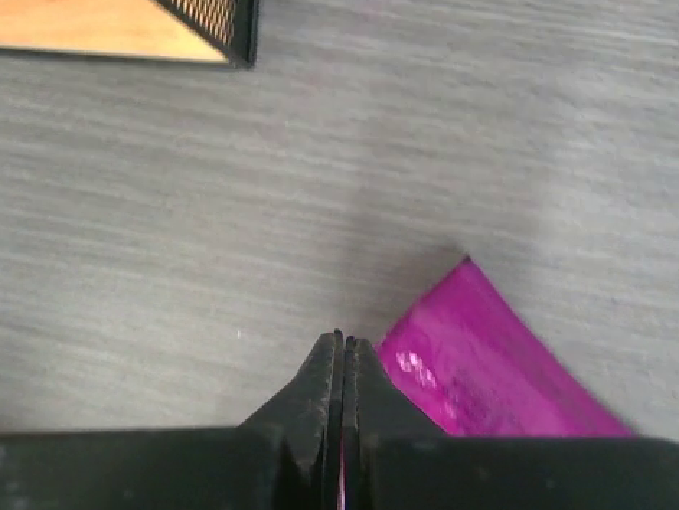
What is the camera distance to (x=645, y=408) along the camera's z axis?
0.228 m

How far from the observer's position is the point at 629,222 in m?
0.221

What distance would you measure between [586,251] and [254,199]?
0.139 meters

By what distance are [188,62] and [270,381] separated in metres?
0.140

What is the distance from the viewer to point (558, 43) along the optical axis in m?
0.219

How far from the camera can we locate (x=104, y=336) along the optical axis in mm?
259

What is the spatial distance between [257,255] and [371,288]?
0.051 m

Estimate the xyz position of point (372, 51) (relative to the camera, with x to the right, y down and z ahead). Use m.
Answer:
(0.013, -0.082, 0.229)

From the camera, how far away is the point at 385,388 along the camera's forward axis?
10.1 cm

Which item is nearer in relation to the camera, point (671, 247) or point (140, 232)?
point (671, 247)

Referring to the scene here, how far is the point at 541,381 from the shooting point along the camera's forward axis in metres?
0.198

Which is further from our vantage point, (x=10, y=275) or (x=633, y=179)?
(x=10, y=275)

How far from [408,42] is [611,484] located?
219mm

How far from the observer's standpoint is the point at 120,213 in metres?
0.252

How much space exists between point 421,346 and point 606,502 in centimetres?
16.0

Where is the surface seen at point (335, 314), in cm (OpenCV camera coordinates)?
(-0.2, 2.6, 24.3)

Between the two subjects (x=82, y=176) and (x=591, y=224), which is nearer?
(x=591, y=224)

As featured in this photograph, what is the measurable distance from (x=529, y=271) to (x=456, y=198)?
43mm

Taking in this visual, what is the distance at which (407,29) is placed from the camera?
226 millimetres

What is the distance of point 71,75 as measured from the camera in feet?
0.816

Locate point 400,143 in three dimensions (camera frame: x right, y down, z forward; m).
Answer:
(0.025, -0.045, 0.231)
